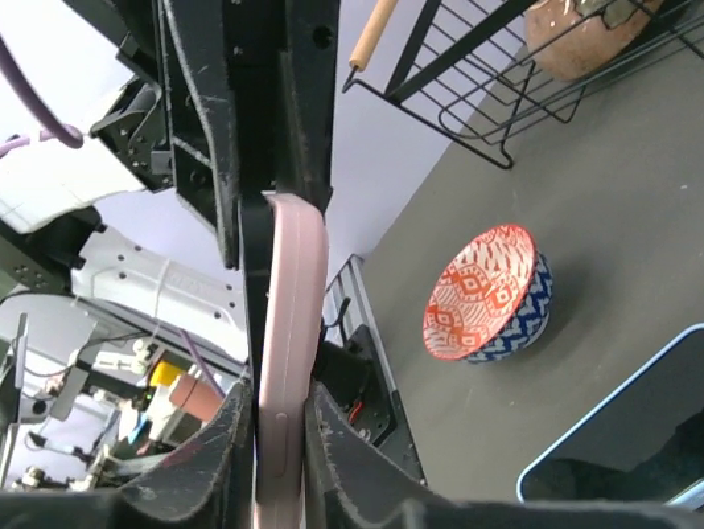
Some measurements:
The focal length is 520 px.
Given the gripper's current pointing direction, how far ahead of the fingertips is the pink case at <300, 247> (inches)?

Approx. 0.3 inches.

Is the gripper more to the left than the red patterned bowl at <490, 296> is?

Yes.

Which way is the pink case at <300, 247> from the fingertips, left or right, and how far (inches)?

Right 0.2 inches.

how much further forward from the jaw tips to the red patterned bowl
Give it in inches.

Approx. 8.7 inches.

